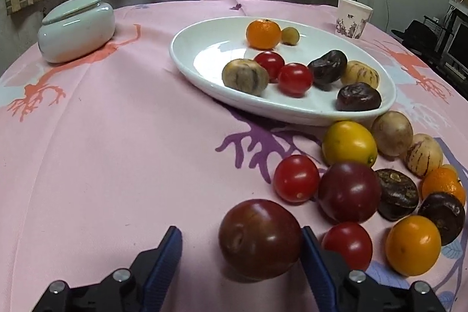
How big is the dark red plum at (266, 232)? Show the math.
Real size ≈ 3.6 cm
Edges: (232, 267), (287, 211)
Apparent size = √((287 - 232)² + (267 - 211)²) = 78 px
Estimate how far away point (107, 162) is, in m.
0.150
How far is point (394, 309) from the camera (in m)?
0.060
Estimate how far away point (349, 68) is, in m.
0.211
